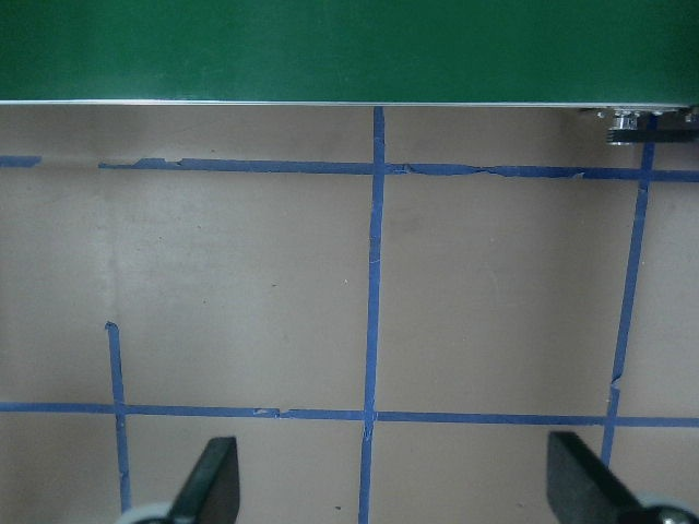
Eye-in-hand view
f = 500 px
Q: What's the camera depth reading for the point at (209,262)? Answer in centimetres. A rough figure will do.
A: About 47 centimeters
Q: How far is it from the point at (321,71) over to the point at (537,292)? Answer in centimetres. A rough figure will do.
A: About 28 centimeters
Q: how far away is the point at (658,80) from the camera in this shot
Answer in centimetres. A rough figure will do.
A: About 37 centimeters
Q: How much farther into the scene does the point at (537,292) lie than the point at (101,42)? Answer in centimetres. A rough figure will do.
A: About 11 centimeters
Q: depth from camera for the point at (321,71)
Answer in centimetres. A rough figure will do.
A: About 37 centimeters
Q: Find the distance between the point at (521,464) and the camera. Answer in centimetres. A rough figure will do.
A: About 51 centimeters
